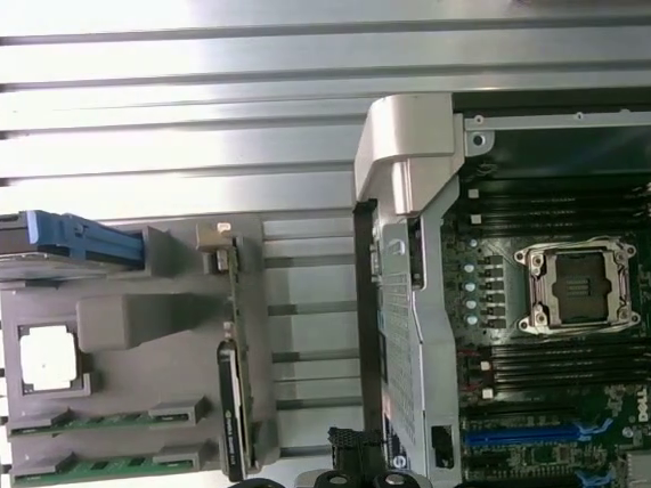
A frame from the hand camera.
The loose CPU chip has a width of five centimetres.
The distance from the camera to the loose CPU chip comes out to thirty-five centimetres.
